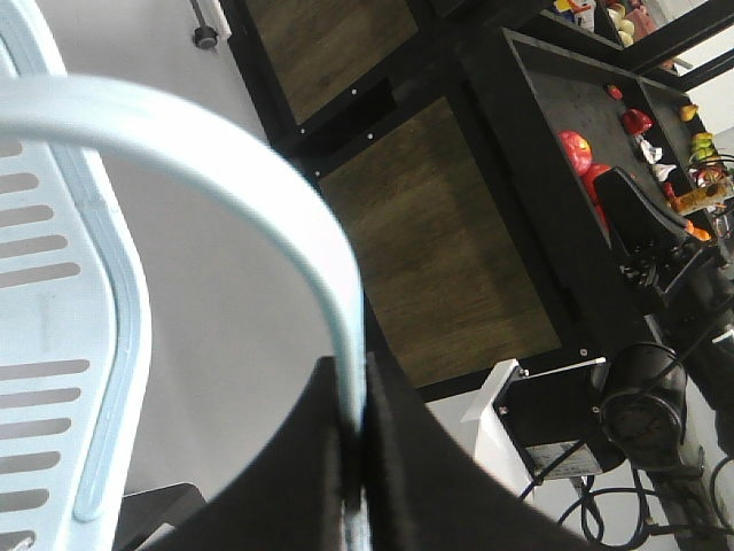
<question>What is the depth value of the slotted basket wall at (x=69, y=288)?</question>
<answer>about 274 millimetres</answer>
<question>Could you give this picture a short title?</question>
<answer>Shopping basket beside a produce display</answer>
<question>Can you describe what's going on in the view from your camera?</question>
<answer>The view is tilted, with a pale blue slotted plastic basket and its arched handle close to the camera on the left. Beyond it is a grey floor and a black display unit with wood-coloured panels, holding what look like fruits and vegetables. Black robotic equipment with loose cables is on the right.</answer>
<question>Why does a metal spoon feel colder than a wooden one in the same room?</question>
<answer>Metal conducts heat away from your hand faster than wood does, so it feels colder even at the same temperature.</answer>
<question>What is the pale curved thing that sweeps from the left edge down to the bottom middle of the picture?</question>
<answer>A basket handle</answer>
